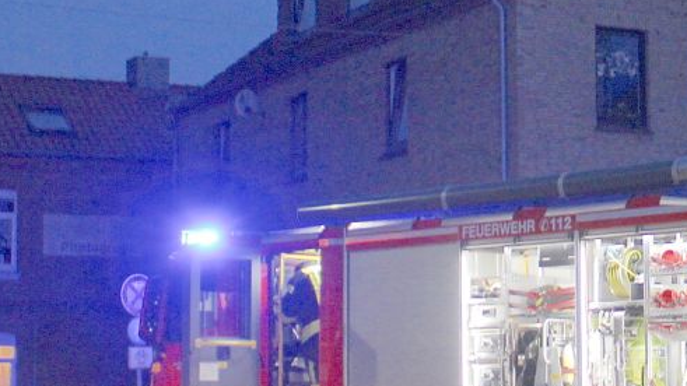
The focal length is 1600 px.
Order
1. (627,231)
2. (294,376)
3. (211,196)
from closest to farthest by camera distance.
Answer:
(627,231)
(294,376)
(211,196)

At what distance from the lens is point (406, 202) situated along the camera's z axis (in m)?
14.9

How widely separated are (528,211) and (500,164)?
8956 millimetres

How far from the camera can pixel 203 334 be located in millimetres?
16459

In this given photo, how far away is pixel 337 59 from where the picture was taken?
27.6 meters

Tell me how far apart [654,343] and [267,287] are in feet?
15.9

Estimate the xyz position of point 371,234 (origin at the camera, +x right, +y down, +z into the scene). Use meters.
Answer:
(0.26, 0.38, 14.92)

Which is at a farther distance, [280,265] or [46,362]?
[46,362]

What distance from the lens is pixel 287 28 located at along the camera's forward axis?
3047cm

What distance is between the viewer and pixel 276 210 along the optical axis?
97.6ft

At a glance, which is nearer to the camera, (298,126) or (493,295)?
(493,295)

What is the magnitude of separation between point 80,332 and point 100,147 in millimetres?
4954

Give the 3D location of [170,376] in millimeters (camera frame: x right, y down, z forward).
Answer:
(-1782, 1897, 16646)

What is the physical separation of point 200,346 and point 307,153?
12.5 metres

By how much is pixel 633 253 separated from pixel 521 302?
4.11 ft

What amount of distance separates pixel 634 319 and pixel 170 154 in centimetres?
3157

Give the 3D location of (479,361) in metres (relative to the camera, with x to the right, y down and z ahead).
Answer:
(1.19, 1.48, 13.97)

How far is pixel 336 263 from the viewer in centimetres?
1519

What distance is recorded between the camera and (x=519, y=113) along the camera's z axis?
72.6 ft

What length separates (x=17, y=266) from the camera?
4136 centimetres

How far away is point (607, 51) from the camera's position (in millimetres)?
22987

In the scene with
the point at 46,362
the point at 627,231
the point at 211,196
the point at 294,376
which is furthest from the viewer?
the point at 46,362
